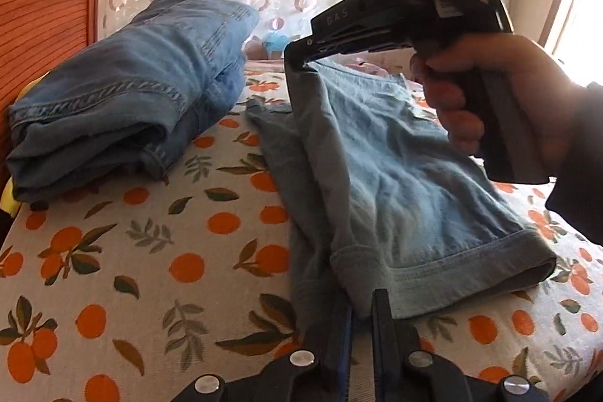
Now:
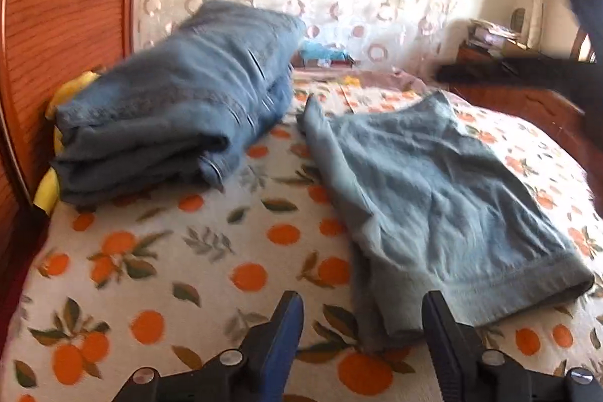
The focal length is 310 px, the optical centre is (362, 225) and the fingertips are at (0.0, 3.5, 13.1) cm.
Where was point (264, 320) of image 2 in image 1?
[200, 311]
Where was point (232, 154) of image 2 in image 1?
[175, 144]
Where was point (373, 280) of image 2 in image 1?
[316, 267]
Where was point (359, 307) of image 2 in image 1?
[297, 295]
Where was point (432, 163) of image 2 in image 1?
[384, 146]
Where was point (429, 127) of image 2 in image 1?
[384, 111]
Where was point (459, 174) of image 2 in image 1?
[412, 157]
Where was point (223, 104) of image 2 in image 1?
[163, 94]
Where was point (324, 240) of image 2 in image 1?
[265, 227]
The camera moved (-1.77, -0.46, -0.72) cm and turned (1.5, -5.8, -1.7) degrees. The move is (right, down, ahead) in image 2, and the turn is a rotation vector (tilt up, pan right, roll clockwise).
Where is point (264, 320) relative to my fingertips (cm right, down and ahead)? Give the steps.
Match in image 1: (200, 311)
Lens distortion: too large to triangulate
Depth ≈ 15.1 cm
Right of the camera ≈ -5.1 cm
Down from the camera ≈ 5.0 cm
Offset = (right, down, depth) − fingertips = (-5.1, 5.0, 15.1) − (0.0, 3.5, 13.1) = (-5.1, 1.5, 2.0) cm
Between the fingers? no
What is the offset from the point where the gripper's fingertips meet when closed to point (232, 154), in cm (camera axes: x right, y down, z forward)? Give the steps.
Match in image 1: (175, 144)
Lens distortion: too large to triangulate
Depth ≈ 21.4 cm
Right of the camera ≈ -9.8 cm
Down from the camera ≈ -5.3 cm
Offset = (right, down, depth) − fingertips = (-9.8, -5.3, 21.4) − (0.0, 3.5, 13.1) = (-9.8, -8.8, 8.3) cm
Between the fingers? no
